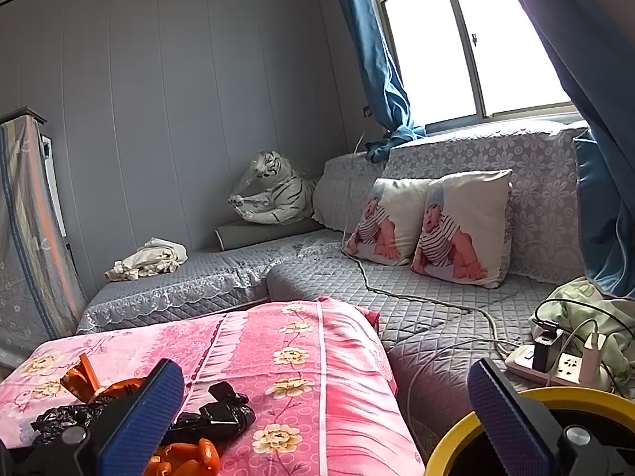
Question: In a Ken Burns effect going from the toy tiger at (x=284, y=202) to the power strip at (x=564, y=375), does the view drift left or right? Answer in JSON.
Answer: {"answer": "right"}

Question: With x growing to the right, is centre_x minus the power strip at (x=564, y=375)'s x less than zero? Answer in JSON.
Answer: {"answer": "yes"}

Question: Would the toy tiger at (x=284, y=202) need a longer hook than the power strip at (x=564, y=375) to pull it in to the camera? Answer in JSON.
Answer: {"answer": "yes"}

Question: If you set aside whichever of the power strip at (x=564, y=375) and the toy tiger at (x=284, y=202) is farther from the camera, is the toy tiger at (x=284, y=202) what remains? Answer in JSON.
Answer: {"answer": "no"}

